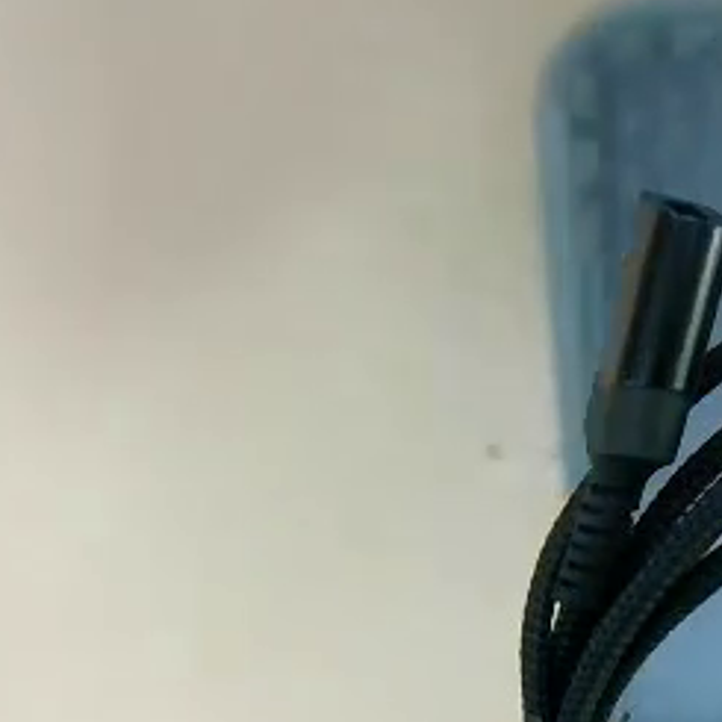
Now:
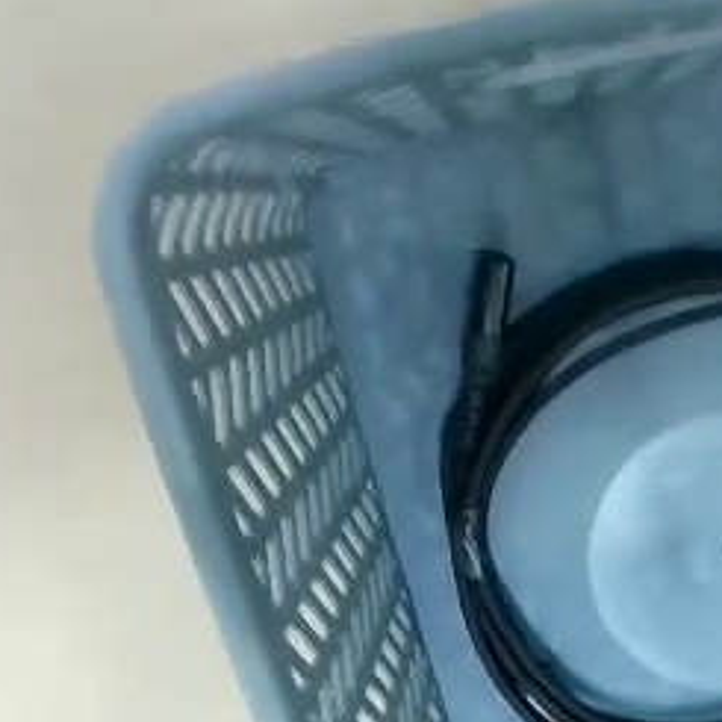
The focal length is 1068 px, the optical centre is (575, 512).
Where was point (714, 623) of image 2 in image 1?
out of view
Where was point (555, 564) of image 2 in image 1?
out of view
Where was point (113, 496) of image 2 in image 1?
[347, 331]
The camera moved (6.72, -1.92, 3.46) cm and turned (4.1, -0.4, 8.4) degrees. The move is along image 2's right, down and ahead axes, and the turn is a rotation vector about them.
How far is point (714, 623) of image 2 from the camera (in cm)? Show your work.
Match in image 1: out of view, so can't triangulate
Estimated depth ≈ 34.0 cm
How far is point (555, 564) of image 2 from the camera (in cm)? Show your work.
Match in image 1: out of view, so can't triangulate
Estimated depth ≈ 33.0 cm
